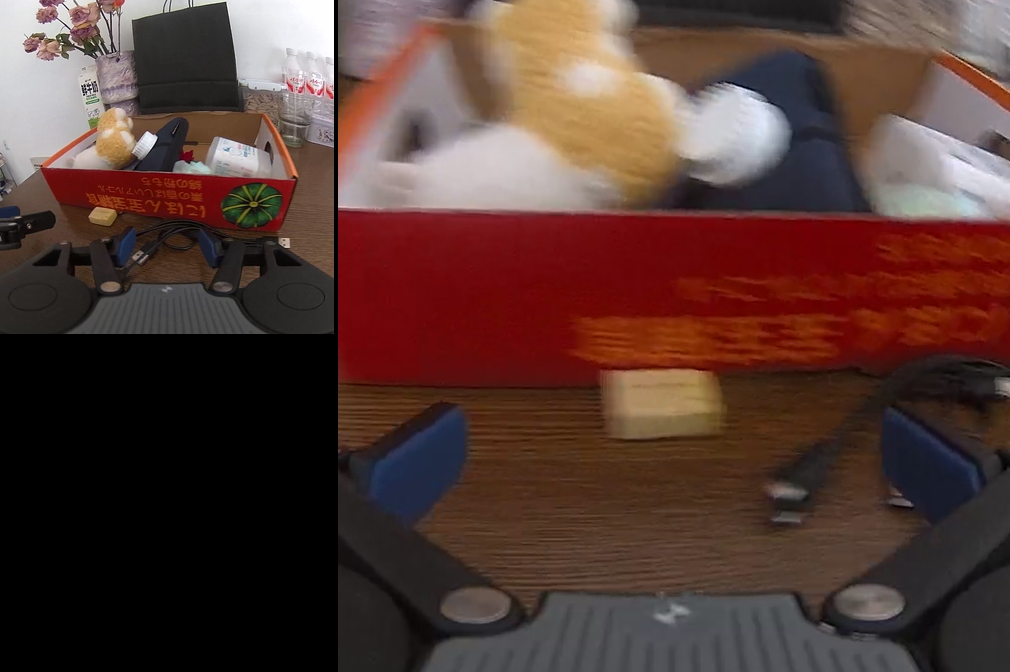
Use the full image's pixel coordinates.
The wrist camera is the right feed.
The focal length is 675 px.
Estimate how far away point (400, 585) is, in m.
0.06
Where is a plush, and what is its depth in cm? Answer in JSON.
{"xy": [582, 126], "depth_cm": 23.7}
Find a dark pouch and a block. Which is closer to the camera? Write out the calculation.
Dark pouch: at (796, 153), depth ≈ 25.5 cm
Block: at (663, 404), depth ≈ 20.6 cm
Comparison: 20.6 < 25.5
Answer: block
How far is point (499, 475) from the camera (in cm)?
18.9
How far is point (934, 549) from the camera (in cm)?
6.9
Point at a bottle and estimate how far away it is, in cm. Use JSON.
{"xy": [951, 172], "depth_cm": 27.5}
